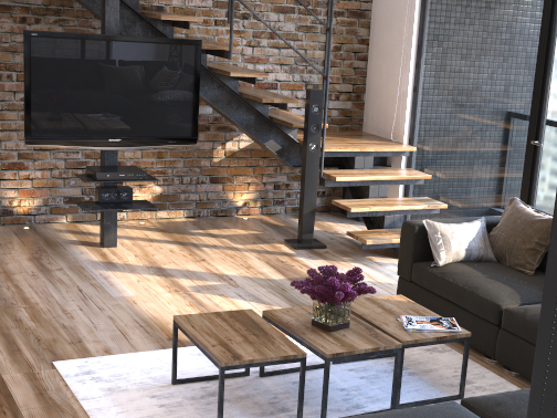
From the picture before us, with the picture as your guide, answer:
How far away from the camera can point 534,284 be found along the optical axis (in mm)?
5541

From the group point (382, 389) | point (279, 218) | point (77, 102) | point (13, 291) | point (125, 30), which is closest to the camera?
point (382, 389)

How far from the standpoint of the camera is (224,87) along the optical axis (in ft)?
25.4

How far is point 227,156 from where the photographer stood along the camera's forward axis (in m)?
8.39

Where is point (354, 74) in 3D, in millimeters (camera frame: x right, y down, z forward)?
(673, -1184, 8738)

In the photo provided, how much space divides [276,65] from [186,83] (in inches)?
58.7

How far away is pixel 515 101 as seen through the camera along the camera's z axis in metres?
7.01

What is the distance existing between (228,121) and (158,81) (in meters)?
1.39

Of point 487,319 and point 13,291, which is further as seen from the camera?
point 13,291

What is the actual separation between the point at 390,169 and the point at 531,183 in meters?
1.47

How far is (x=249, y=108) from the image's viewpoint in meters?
7.88

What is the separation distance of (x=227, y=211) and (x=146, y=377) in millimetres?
3738

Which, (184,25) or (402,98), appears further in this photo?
(402,98)

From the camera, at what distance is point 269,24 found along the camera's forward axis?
7.25 metres

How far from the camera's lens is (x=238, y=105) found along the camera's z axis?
7831mm

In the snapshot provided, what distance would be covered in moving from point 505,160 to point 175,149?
2.72 m

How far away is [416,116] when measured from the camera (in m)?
8.21

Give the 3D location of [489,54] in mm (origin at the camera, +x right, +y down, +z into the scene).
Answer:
(1569, -1150, 7284)

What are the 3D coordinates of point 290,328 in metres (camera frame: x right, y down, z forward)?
(0.05, 0.56, 4.61)

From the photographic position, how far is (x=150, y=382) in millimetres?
4798

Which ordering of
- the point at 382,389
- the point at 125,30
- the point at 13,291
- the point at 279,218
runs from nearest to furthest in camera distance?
the point at 382,389 < the point at 13,291 < the point at 125,30 < the point at 279,218

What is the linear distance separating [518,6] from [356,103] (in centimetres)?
217

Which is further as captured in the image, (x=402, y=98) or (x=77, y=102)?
(x=402, y=98)
